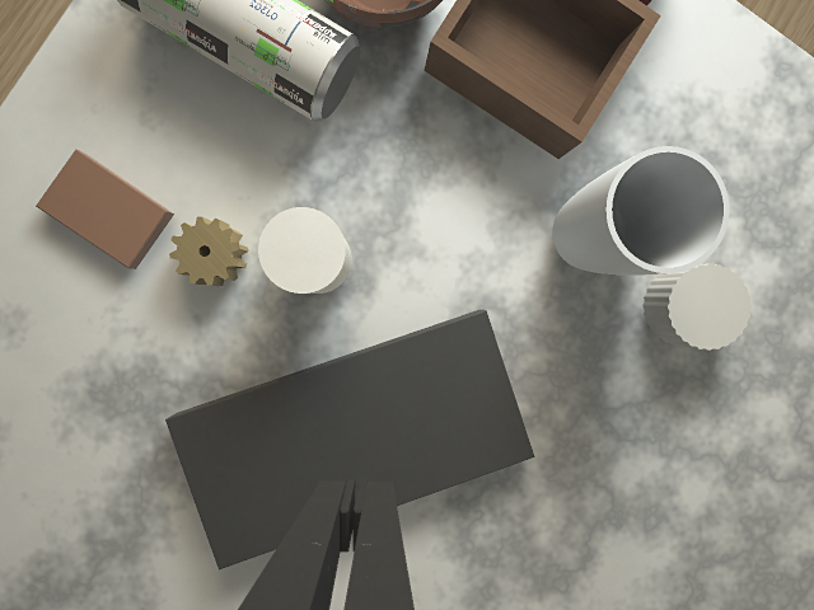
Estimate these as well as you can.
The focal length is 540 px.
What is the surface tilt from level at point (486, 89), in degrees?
approximately 90 degrees
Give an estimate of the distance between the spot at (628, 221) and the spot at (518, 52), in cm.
approximately 12.8 cm
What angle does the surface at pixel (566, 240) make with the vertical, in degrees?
approximately 5 degrees
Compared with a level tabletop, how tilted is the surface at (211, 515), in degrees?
approximately 0 degrees
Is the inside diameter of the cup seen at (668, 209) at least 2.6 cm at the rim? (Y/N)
Y
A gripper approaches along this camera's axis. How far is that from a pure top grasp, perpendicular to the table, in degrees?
approximately 4 degrees
